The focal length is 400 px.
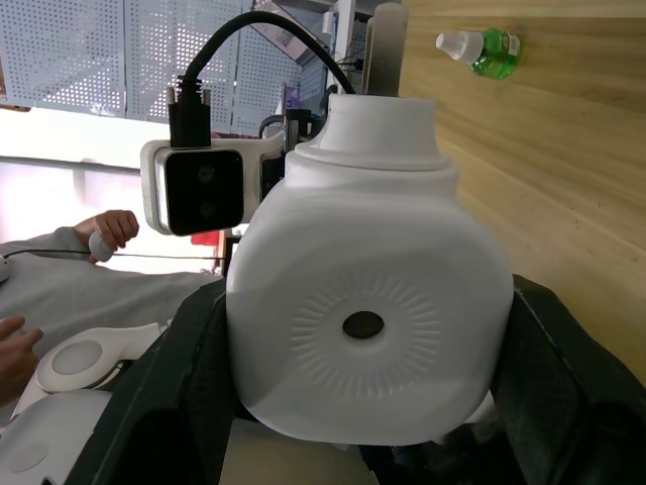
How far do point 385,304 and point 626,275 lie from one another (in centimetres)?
27.8

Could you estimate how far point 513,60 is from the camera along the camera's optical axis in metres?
0.371

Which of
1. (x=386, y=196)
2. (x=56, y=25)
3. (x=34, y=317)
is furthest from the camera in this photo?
(x=56, y=25)

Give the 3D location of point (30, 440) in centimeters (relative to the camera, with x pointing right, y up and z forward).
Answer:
(-16.9, -11.3, 22.4)

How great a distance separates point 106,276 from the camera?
2.649 feet

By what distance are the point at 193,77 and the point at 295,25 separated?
71 mm

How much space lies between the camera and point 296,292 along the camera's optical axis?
7.4cm

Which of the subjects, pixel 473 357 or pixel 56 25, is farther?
pixel 56 25

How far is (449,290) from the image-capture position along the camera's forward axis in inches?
2.94

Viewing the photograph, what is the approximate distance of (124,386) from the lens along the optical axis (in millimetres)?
60

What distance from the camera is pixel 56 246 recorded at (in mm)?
866

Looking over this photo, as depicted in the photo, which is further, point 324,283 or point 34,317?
point 34,317

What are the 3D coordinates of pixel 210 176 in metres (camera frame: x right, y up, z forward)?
(-0.058, 0.034, 0.201)

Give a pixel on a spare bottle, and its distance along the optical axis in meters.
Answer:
(483, 51), 0.366 meters

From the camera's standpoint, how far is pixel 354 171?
0.073 metres

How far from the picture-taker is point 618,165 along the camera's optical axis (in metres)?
0.281

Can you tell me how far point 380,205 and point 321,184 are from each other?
12 mm
